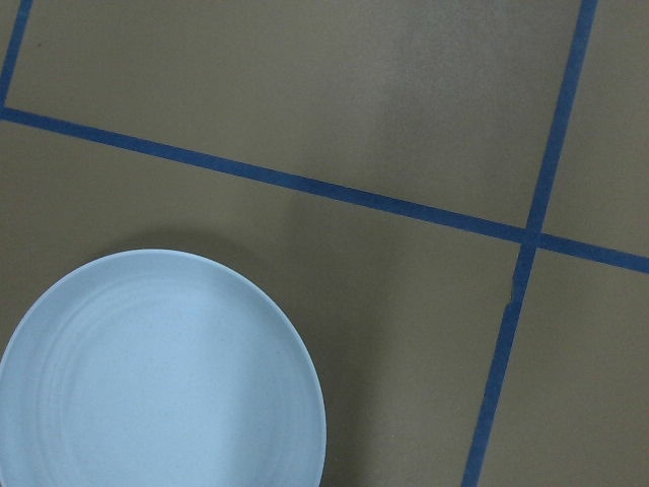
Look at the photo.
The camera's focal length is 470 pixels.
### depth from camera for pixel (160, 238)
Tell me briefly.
It's roughly 13.2 in from the lens.

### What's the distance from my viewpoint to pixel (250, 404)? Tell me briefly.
Approximately 12.5 in.

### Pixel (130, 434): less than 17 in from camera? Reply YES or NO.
YES

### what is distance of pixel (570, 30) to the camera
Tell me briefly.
Maybe 12.1 in.

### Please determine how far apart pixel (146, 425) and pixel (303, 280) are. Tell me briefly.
They're about 5.8 in apart.

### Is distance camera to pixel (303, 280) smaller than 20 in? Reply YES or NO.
YES

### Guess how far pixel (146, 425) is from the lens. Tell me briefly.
I'd say 12.8 in.

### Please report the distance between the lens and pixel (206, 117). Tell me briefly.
I'd say 13.1 in.

